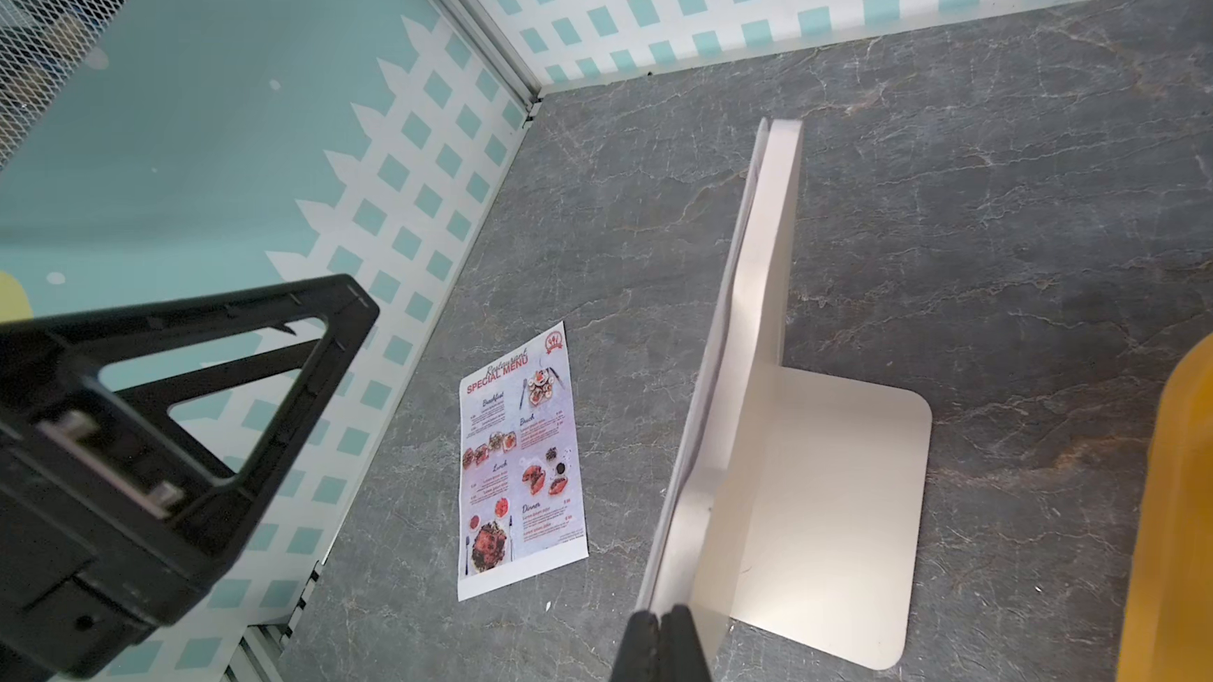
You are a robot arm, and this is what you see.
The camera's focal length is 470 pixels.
Next: overall length of the Dim Sum menu. Answer in a sentence. -> It comes to about 20.6 cm.
Given the Dim Sum menu and the white menu holder, return the one farther from the camera. Answer in a sentence. -> The Dim Sum menu sits farther back.
